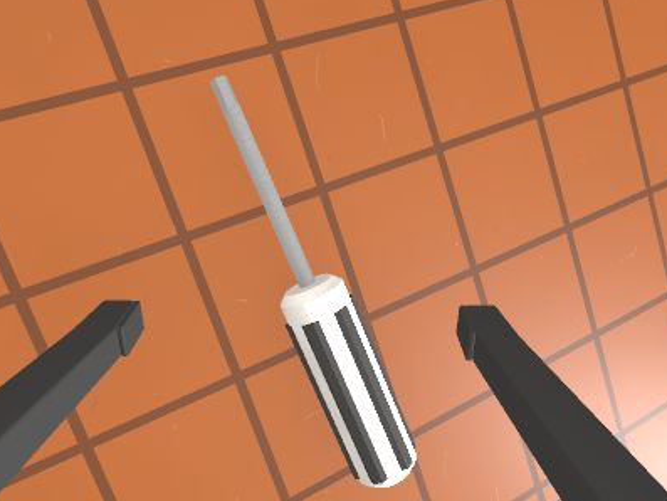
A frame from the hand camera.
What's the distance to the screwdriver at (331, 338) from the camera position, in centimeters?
Somewhere near 17.6 centimeters.
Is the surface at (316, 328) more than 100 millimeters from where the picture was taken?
yes
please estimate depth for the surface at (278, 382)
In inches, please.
Close to 7.7 inches.
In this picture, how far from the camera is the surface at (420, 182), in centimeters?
It's about 21.2 centimeters away.
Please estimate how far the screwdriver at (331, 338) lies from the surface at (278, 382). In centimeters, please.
That's roughly 3.3 centimeters.
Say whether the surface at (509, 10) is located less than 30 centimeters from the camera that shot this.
yes
